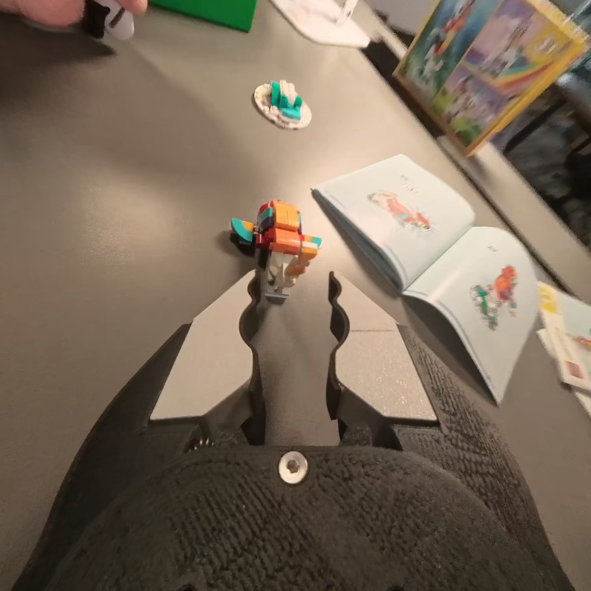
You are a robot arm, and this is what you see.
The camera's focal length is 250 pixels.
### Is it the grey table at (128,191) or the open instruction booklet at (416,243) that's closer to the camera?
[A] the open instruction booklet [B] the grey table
B

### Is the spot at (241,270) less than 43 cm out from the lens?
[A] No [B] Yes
B

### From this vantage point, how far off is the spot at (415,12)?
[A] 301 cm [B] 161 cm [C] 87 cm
A

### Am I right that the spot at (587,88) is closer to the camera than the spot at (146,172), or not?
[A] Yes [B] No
B

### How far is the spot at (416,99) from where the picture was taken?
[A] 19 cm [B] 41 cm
B

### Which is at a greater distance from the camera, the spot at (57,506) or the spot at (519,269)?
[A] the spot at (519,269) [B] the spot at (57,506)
A

